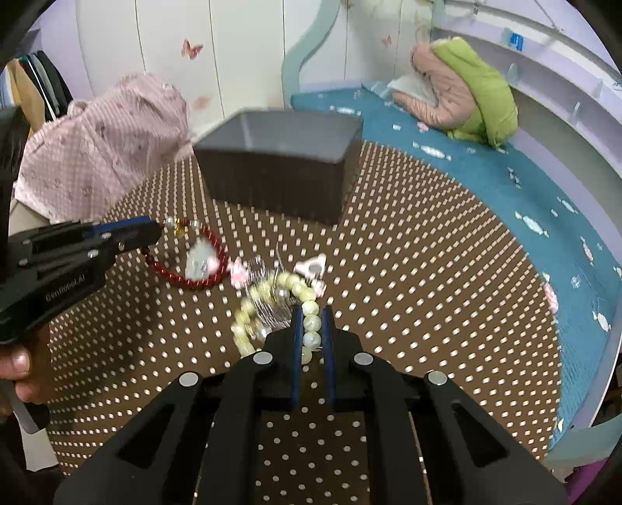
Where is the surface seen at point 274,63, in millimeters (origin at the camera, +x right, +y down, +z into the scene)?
(-210, -1098, 1062)

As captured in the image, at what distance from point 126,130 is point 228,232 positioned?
2.525 feet

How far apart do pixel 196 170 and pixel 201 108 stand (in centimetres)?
120.8

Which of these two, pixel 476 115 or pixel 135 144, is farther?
pixel 476 115

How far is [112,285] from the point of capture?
178 mm

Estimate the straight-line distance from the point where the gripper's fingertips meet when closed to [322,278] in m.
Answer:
0.05

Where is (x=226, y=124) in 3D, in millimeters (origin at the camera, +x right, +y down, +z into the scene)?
(-89, -136, 218)

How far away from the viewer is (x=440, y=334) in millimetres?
148

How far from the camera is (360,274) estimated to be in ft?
0.60

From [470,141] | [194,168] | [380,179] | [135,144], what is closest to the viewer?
[380,179]

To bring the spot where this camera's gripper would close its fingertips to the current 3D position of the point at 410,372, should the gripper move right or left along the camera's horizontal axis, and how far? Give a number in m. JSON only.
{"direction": "right", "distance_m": 0.065}

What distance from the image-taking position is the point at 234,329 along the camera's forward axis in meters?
0.15

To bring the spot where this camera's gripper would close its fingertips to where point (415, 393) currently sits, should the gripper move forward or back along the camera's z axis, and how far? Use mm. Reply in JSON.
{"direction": "back", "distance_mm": 70}

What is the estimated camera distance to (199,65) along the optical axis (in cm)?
90.1

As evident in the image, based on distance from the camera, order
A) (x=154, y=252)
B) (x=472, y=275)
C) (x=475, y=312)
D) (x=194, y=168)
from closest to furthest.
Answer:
(x=475, y=312) < (x=472, y=275) < (x=154, y=252) < (x=194, y=168)

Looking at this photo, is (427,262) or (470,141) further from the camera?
(470,141)

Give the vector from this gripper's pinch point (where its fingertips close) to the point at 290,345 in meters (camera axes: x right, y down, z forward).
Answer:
(-0.008, -0.003, -0.048)

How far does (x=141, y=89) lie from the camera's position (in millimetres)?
659

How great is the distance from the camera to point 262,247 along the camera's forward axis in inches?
7.92

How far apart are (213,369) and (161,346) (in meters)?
0.05

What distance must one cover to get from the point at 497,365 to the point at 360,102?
1.41 m

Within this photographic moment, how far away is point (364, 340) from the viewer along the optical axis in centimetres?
15.1

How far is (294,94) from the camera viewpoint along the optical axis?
123.7 centimetres

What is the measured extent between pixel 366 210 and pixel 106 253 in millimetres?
211

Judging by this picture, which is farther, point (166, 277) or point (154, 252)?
point (154, 252)

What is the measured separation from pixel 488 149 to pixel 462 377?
4.213ft

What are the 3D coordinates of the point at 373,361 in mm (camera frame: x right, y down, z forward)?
(20, 35, 70)
